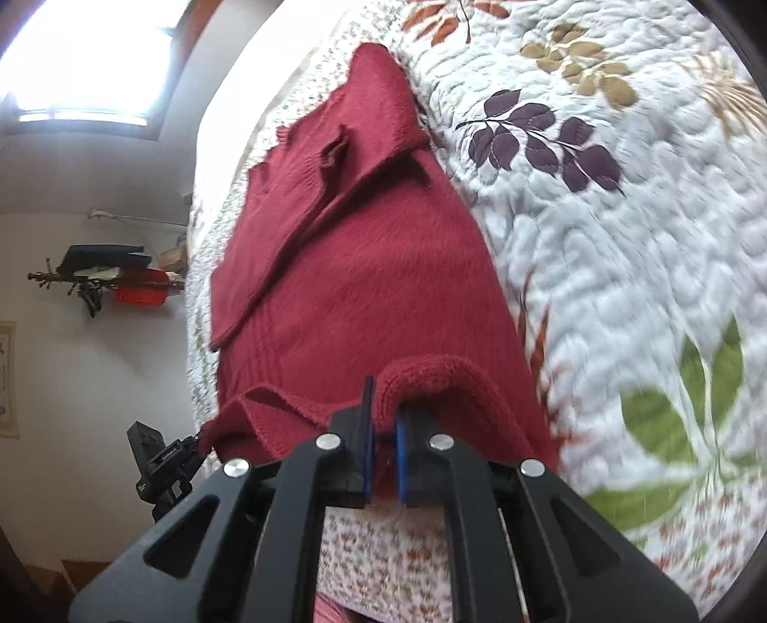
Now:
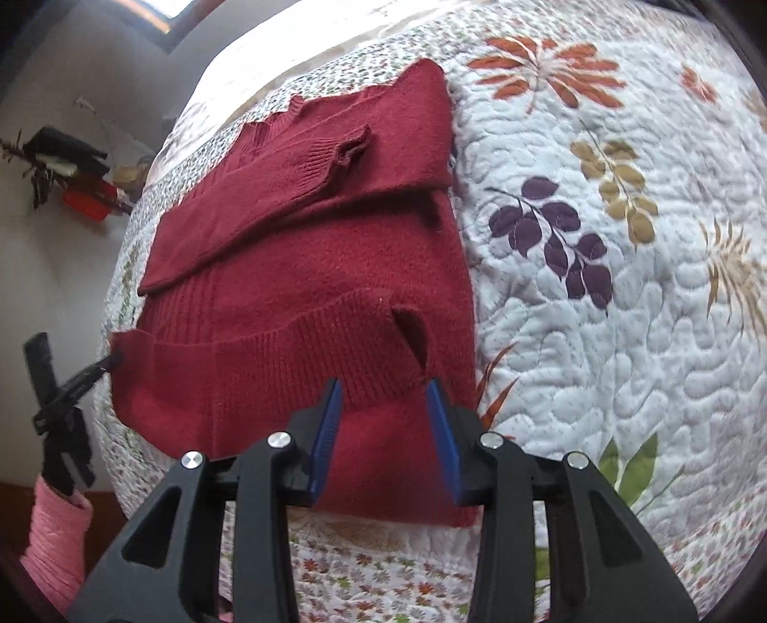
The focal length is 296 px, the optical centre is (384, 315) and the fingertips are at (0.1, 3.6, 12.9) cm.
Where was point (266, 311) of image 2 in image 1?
[315, 321]
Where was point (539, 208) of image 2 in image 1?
[506, 119]
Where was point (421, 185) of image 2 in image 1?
[399, 152]
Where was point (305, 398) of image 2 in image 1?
[359, 391]
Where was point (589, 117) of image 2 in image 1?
[524, 17]
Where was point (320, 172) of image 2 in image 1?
[318, 181]
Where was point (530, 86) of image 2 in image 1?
[460, 18]
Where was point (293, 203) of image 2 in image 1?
[305, 218]
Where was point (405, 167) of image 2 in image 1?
[381, 143]
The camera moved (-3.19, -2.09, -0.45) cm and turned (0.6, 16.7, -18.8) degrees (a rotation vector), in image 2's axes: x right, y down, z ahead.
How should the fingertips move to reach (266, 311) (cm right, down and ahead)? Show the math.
Match in image 1: (315, 321)
Lens distortion: too large to triangulate
Depth by eye ≈ 23.3 cm
Right of the camera ≈ -9.8 cm
Down from the camera ≈ -0.3 cm
From the fingertips = (right, down, depth) − fingertips = (-9.8, -0.3, 23.3) − (0.1, 3.6, 12.9) = (-9.9, -3.9, 10.4) cm
Would the fingertips close on that exact spot? no
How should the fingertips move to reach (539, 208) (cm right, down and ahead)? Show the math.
Match in image 1: (506, 119)
Lens distortion: too large to triangulate
Depth by eye ≈ 14.7 cm
Right of the camera ≈ 9.0 cm
Down from the camera ≈ -6.2 cm
From the fingertips = (right, down, depth) − fingertips = (9.0, -6.2, 14.7) − (0.1, 3.6, 12.9) = (8.9, -9.8, 1.8) cm
Would the fingertips close on that exact spot? no
